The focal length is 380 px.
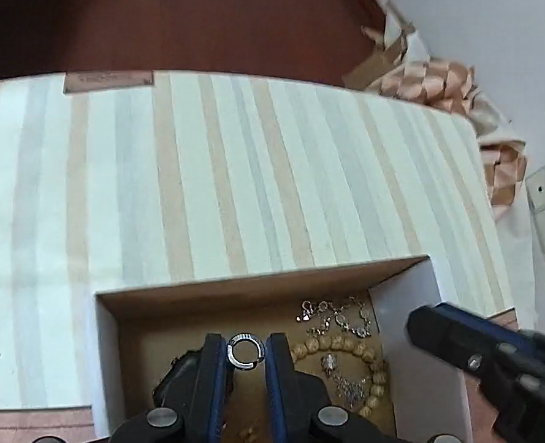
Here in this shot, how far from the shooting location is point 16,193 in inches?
8.48

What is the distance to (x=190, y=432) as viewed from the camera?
7.2cm

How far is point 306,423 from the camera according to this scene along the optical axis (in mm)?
77

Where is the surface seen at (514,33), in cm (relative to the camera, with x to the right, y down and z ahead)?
(57.6, -44.9, 67.2)

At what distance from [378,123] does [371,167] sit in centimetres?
5.5

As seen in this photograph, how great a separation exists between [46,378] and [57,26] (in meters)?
1.050

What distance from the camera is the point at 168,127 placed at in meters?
0.268

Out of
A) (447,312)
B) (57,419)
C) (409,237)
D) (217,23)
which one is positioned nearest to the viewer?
(447,312)

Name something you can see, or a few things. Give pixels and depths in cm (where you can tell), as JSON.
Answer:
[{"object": "wooden bead bracelet", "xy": [354, 364]}, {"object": "striped cloth", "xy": [179, 173], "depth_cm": 25.5}, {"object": "small silver ring", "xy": [244, 353]}, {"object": "silver chain bracelet", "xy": [338, 318]}]

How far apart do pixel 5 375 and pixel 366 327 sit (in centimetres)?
23.7

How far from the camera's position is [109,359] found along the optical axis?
15.1 centimetres

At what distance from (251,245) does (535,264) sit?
0.758m

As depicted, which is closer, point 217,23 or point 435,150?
point 435,150

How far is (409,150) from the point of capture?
0.330m

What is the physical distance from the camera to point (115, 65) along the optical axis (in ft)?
2.745

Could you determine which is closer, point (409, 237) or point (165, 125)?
point (165, 125)

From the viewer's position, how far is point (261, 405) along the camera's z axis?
207mm

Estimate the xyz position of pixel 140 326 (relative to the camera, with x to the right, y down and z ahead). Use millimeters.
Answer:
(-77, 61, 204)
